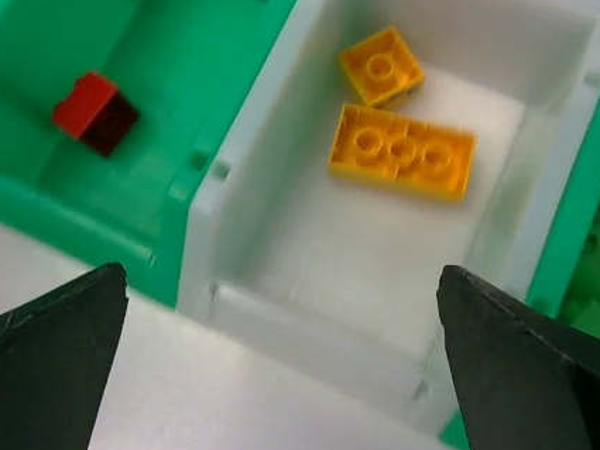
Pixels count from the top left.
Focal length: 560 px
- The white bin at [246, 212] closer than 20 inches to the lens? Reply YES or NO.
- YES.
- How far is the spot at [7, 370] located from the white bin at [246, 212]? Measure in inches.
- About 5.9 inches.
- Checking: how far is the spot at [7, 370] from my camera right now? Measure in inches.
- About 3.6 inches.
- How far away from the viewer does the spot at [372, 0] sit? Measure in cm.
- About 25.7 centimetres.
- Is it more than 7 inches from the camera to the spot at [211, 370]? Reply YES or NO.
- YES.
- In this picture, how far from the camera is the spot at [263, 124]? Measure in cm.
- About 20.8 centimetres.
